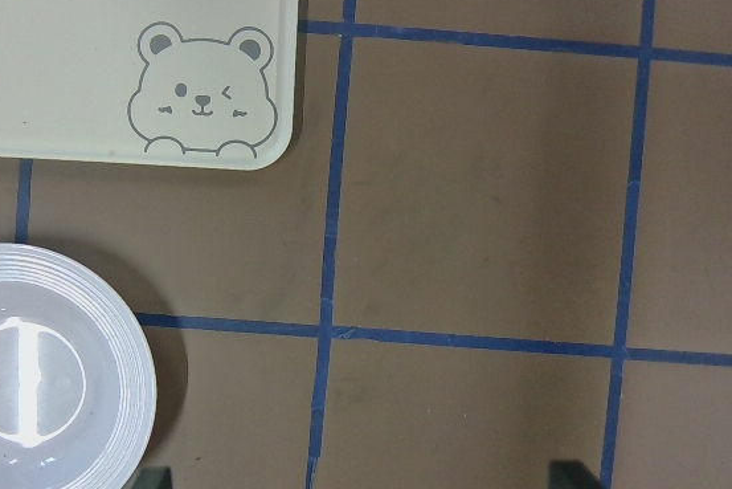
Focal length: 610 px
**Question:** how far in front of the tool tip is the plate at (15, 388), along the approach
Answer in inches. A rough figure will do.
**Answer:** 13in.

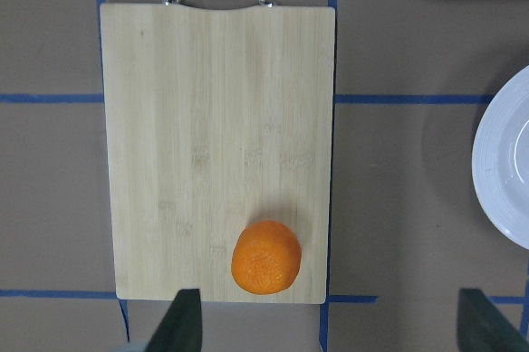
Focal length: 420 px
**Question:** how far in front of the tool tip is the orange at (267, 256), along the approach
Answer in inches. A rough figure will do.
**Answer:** 10in.

